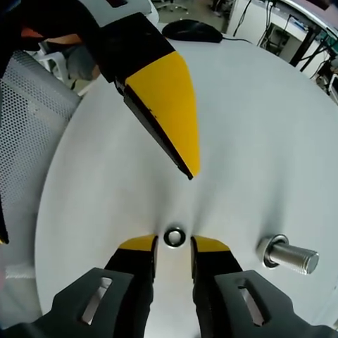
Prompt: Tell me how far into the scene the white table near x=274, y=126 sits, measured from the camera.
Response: I'd estimate 14.9 centimetres.

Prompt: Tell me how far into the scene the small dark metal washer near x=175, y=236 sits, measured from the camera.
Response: I'd estimate 12.2 centimetres.

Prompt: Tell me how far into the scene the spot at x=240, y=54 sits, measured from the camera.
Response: I'd estimate 18.7 centimetres.

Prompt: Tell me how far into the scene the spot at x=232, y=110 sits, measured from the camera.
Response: I'd estimate 15.3 centimetres.

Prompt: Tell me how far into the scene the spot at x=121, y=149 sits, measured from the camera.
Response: I'd estimate 14.2 centimetres.

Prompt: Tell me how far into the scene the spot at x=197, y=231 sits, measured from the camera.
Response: I'd estimate 12.3 centimetres.

